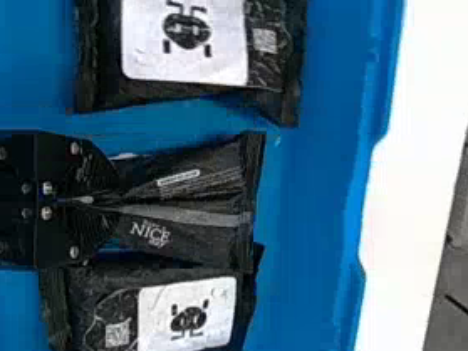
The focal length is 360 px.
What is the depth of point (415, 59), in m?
0.307
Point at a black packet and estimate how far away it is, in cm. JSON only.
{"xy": [111, 88], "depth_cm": 19.0}
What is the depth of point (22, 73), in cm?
19.3
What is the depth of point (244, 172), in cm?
22.2
